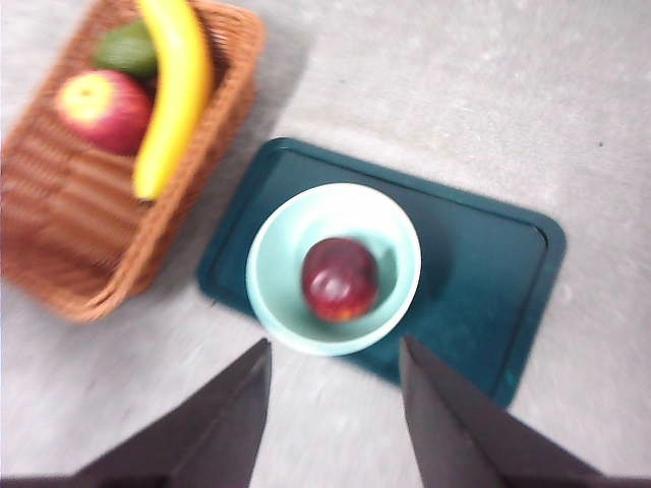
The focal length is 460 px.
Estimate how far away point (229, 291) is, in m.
0.385
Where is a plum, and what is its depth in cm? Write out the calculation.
Position in the image: (341, 278)
Edge pixels: (336, 238), (342, 320)
Apparent size = √((342 - 336)² + (320 - 238)²) = 82 px
Physical size ≈ 5.7 cm
Distance = focal length · physical size / apparent size = 460 · 5.7 / 82 = 32.0 cm
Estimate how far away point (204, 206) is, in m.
0.418
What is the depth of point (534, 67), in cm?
39.2
